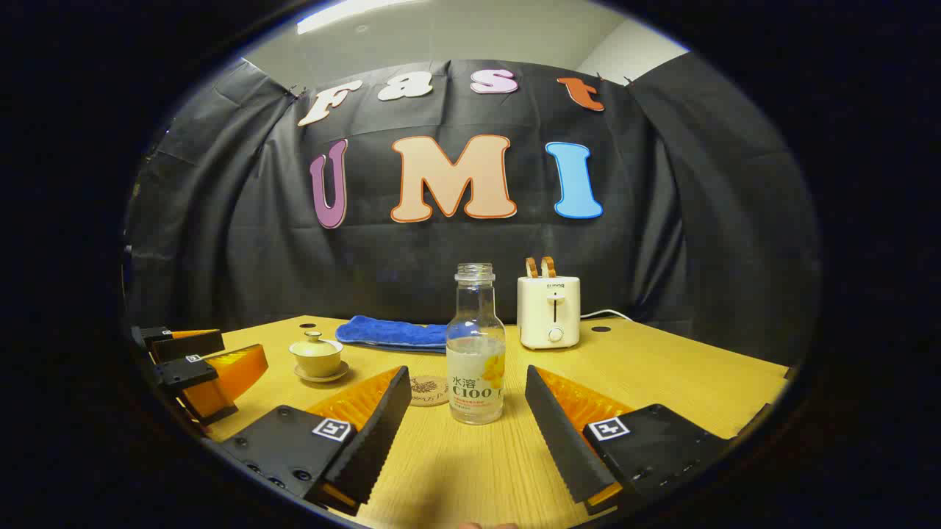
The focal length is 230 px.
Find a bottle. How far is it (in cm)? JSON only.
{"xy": [476, 345], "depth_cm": 24.0}
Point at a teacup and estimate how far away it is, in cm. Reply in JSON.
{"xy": [317, 357], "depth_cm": 29.9}
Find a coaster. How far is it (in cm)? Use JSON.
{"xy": [429, 390], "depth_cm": 33.8}
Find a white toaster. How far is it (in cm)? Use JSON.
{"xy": [548, 311], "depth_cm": 51.1}
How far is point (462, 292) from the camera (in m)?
0.259
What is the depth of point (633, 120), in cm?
67.7
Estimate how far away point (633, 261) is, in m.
0.725
